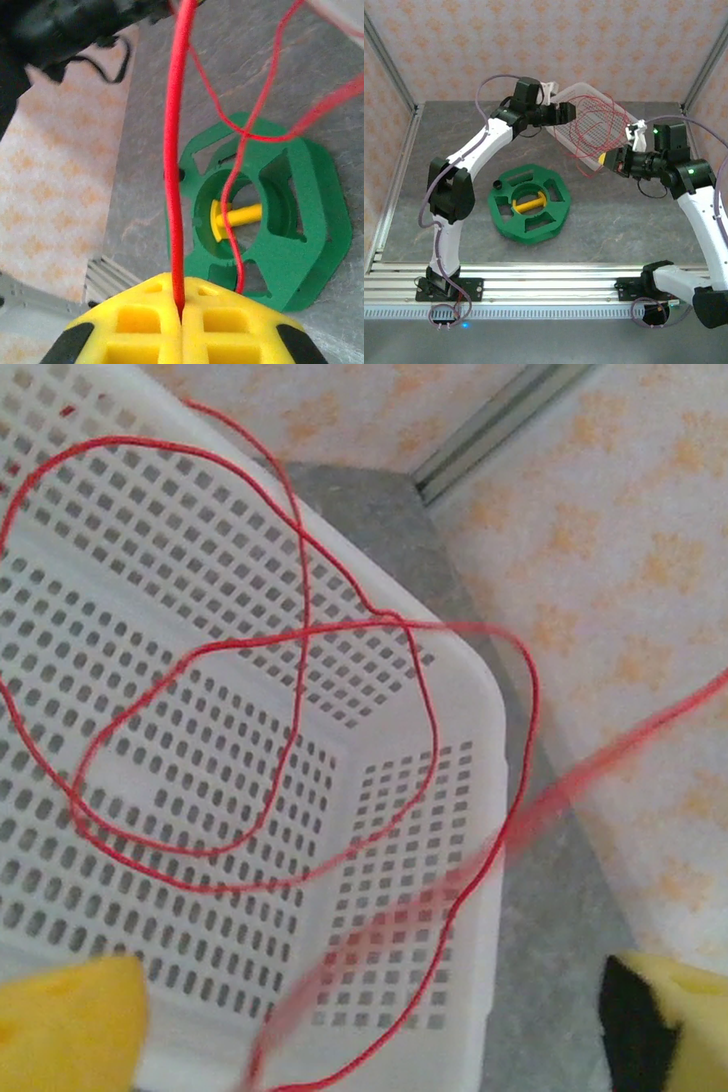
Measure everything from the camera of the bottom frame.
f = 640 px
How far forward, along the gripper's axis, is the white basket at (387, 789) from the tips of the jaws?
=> 27.5 cm
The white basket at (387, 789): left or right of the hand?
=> right
